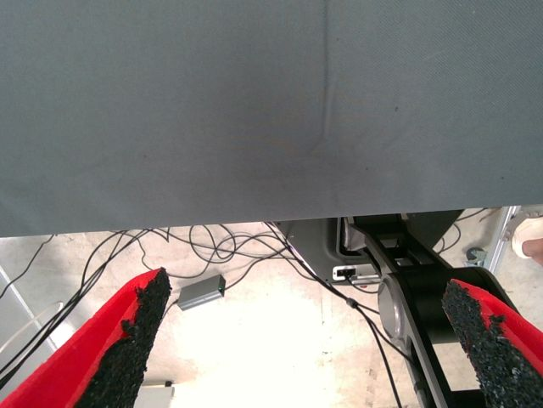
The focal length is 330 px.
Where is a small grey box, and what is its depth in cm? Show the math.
Location: (208, 289)
Opposite edges: (177, 301), (225, 284)
Size in pixels = √((225 - 177)² + (301 - 284)²) = 51 px
Physical size ≈ 22.4 cm
Distance = focal length · physical size / size in pixels = 330 · 22.4 / 51 = 144.9 cm
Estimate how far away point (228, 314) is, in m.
1.57
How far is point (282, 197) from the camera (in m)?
0.25
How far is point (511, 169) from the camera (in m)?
0.24
